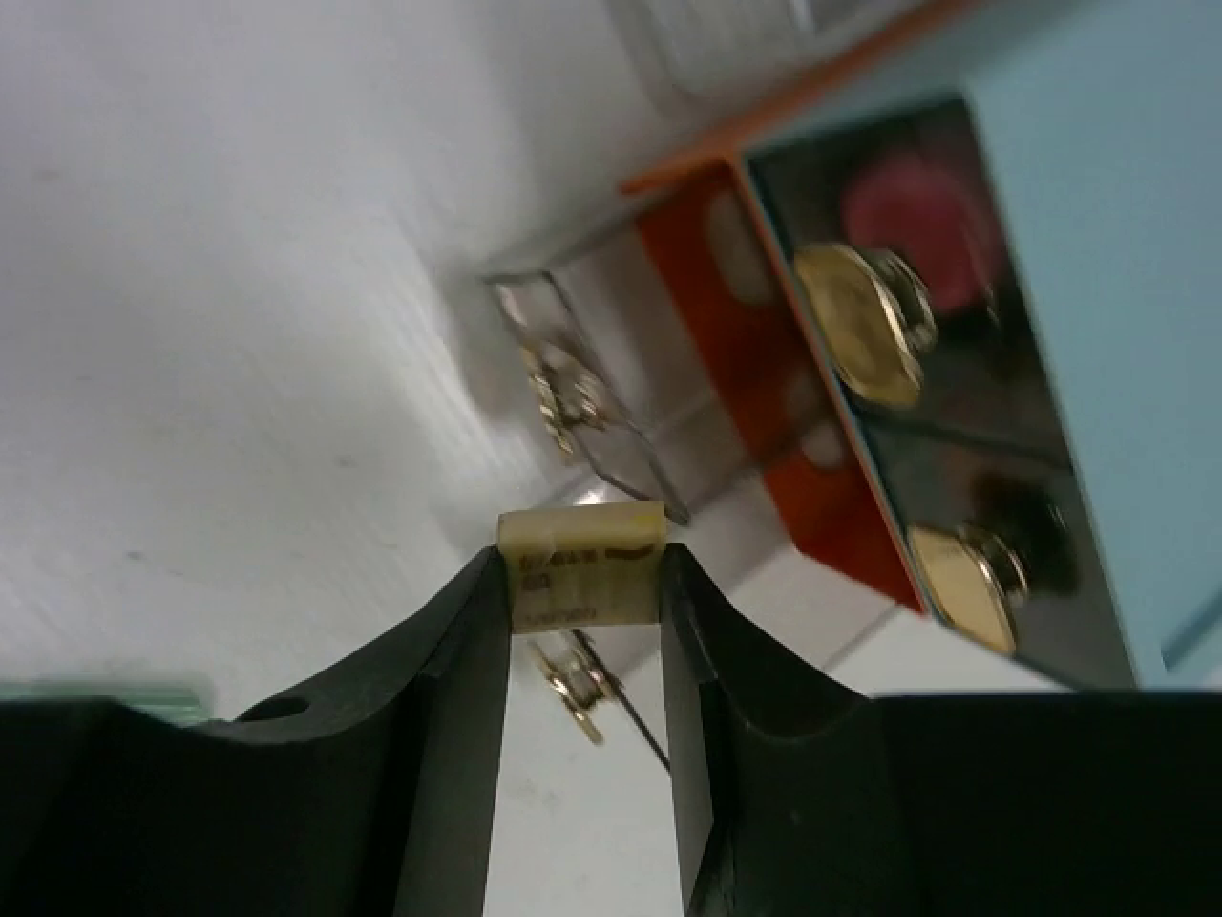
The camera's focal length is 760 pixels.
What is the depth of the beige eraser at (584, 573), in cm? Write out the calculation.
Real size ~ 2.3 cm
Edges: (579, 508), (589, 626)
Size in the image = sqrt((589 - 579)**2 + (626 - 508)**2) = 118 px
Depth = focal length * real size / size in the image = 760 * 2.3 / 118 = 14.8 cm
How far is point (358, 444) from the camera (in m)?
0.24
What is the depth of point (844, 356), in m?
0.17
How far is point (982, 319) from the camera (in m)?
0.15
